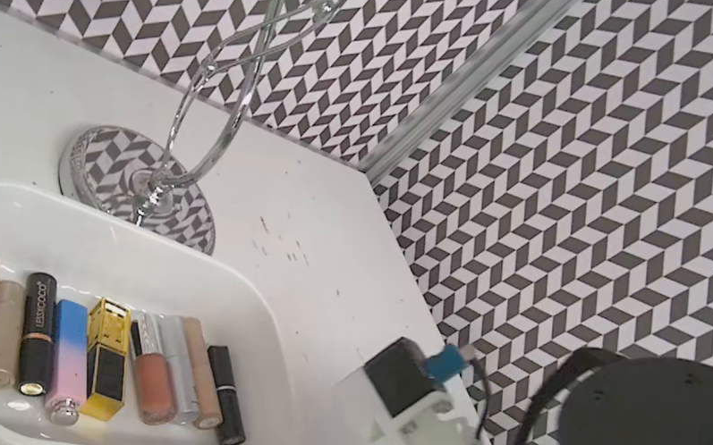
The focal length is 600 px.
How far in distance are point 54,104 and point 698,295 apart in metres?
0.707

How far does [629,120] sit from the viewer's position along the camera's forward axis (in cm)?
84.6

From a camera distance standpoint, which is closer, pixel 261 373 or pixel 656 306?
pixel 261 373

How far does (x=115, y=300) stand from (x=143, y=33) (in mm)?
336

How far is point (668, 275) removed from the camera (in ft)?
2.573

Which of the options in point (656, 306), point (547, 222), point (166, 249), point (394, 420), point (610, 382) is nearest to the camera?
point (610, 382)

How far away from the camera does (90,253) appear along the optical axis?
407 millimetres

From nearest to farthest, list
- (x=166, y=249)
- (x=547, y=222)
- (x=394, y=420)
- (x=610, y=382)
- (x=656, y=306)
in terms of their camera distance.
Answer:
1. (x=610, y=382)
2. (x=394, y=420)
3. (x=166, y=249)
4. (x=656, y=306)
5. (x=547, y=222)

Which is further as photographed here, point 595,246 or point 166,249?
point 595,246

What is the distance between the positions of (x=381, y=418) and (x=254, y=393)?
18.5 centimetres

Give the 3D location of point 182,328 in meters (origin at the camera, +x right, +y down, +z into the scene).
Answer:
(-0.138, 0.081, 0.465)

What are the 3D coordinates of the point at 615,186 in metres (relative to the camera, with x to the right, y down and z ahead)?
(0.301, -0.030, 0.839)

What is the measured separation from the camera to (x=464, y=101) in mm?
966

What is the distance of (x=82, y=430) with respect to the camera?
353mm

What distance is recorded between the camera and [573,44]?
0.904 meters

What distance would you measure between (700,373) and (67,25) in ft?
2.006

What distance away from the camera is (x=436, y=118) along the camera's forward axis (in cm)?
97.6

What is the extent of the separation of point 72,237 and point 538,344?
0.641 metres

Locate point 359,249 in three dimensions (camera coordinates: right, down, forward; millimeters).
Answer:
(1, 41, 841)

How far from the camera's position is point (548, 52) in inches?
36.27

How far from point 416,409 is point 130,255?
0.802 feet

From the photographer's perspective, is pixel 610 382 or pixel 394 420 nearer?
pixel 610 382

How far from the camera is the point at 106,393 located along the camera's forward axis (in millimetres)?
357
